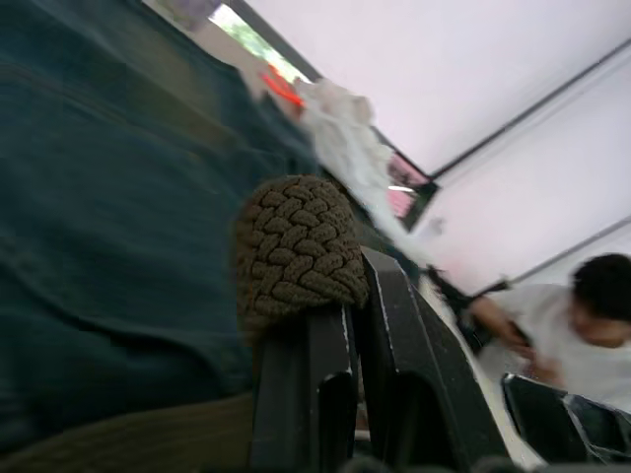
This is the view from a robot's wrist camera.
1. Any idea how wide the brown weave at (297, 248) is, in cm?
2.4 cm
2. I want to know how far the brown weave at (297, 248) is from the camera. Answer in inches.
2.8 in
